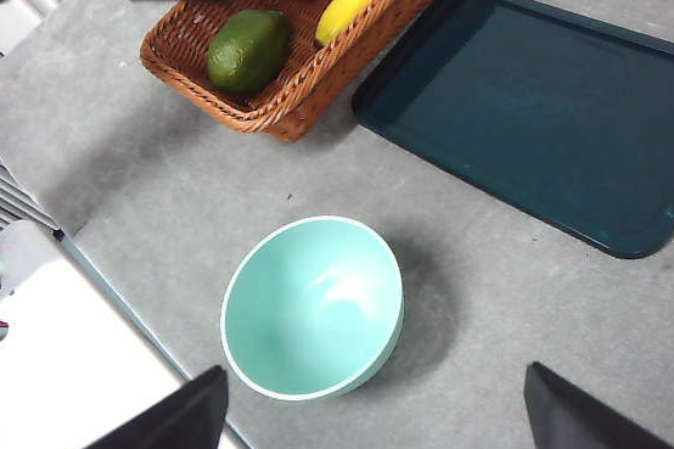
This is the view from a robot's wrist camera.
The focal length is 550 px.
(1) How far away along the pointing direction is the basket @ [315, 74] from the gripper fingertips? Give it in centimetres. Answer in JSON.
Solution: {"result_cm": 32.6}
(2) How far away from the fingertips is the dark tray @ [597, 124]? Give it in centimetres. Answer in JSON.
Solution: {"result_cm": 32.9}
(3) How far do the fingertips need to slide left or right to match up with the avocado @ [248, 50]? Give it in centimetres. Answer in JSON. Use signs: + is left.
Solution: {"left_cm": 11.0}
(4) Tell me the sideways offset of the pale teal bowl @ [313, 303] relative to the end effector. Give it in centimetres. Answer in JSON. Use signs: + is left.
Solution: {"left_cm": 4.6}
(5) Which way is the basket @ [315, 74] from the gripper, left or right? Answer in JSON.
Solution: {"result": "left"}
(6) What's the camera depth reading for the avocado @ [248, 50]? Give it in centimetres. Answer in JSON.
Solution: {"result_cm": 47.8}
